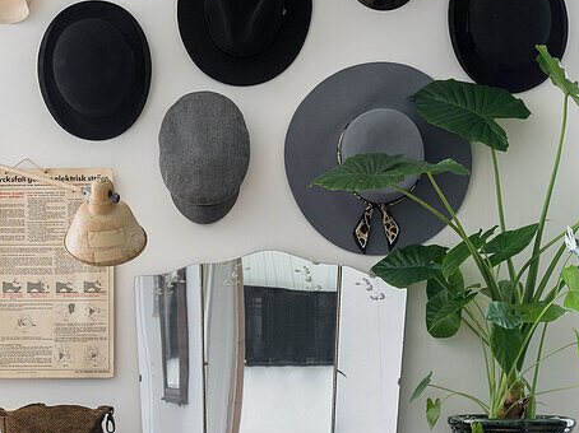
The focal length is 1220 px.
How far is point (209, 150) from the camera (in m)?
2.826
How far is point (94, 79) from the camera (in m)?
2.852
